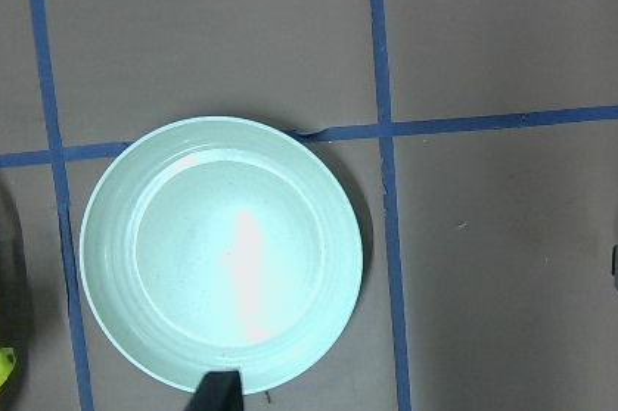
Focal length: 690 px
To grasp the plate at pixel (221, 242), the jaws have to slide left.
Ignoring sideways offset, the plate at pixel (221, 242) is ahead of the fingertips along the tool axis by 33.3 centimetres.
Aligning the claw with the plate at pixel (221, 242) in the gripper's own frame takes 14.8 centimetres left and 4.9 centimetres down.
